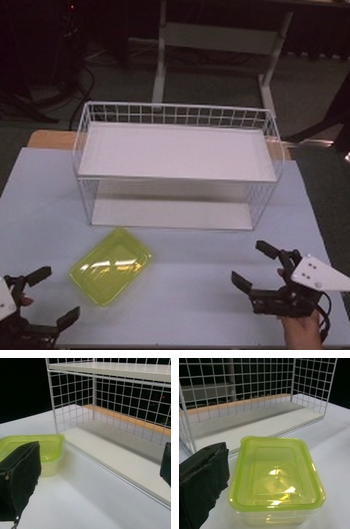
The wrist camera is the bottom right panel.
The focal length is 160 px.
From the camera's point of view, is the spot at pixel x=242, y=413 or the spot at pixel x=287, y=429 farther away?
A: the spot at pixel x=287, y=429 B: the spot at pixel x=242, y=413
B
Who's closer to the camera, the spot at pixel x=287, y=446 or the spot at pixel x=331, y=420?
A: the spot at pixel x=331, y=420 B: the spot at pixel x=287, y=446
B
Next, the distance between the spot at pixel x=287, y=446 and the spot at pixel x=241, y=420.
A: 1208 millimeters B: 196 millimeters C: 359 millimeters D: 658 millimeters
B
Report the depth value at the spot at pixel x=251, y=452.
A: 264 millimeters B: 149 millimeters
A
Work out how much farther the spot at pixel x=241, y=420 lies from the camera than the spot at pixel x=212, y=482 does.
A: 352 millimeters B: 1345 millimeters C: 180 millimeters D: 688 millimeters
A
